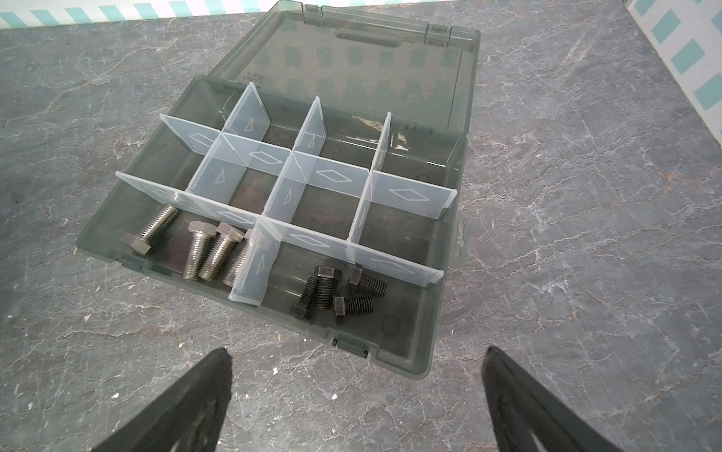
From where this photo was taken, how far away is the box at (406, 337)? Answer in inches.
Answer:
8.8 inches.
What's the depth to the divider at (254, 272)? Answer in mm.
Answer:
211 millimetres.
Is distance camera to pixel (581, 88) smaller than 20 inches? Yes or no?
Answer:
Yes.
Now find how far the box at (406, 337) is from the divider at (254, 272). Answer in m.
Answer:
0.135 metres.
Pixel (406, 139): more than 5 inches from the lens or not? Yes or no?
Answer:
Yes.
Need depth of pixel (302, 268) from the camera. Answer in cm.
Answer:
24.7 centimetres.
